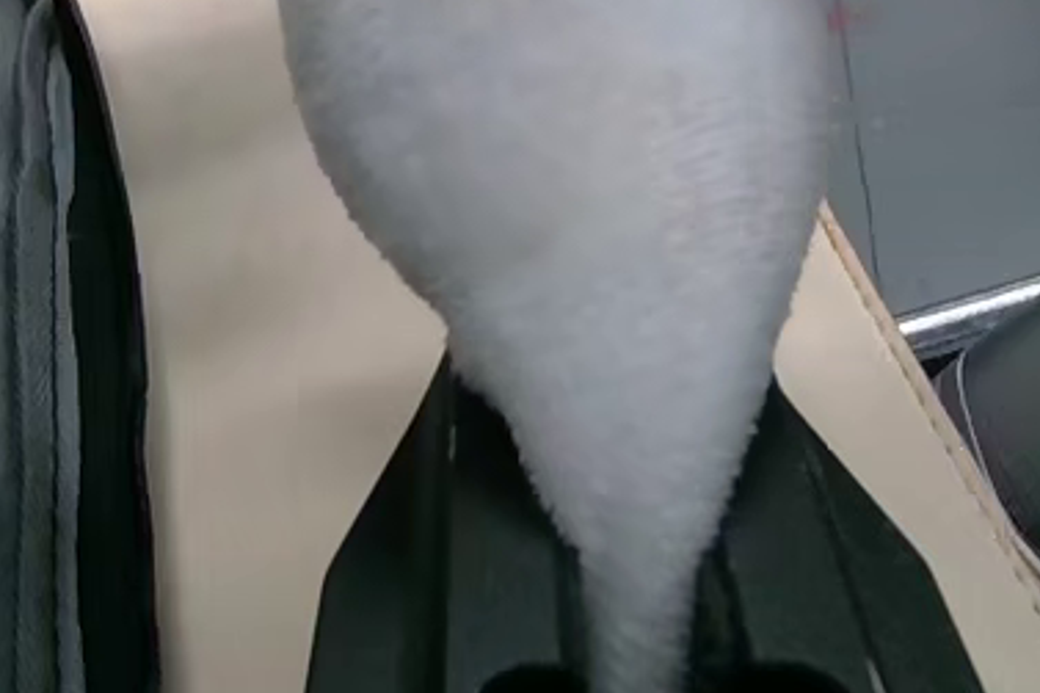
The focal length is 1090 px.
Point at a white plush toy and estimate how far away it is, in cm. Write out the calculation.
Position in the image: (550, 15)
Edges: (354, 215), (819, 10)
Size in the image = √((819 − 354)² + (215 − 10)²) = 508 px
Actual size ≈ 3.4 cm
Distance = focal length × actual size / size in the image = 1090 × 3.4 / 508 = 7.3 cm
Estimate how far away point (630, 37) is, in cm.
6.6
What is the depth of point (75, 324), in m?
0.14
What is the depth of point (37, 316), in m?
0.14
